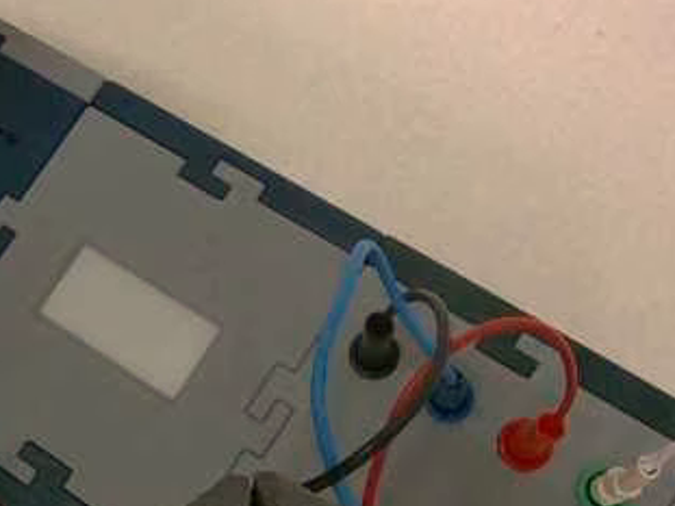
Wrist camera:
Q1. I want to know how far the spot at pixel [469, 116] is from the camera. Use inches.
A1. 15.0 inches

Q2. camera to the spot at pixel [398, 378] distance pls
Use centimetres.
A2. 25.1 centimetres

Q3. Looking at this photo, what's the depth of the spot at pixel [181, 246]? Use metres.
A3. 0.269 metres

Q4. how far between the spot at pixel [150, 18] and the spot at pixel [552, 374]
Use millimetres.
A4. 237 millimetres

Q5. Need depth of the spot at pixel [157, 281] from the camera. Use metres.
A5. 0.265 metres

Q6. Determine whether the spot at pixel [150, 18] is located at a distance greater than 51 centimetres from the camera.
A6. No

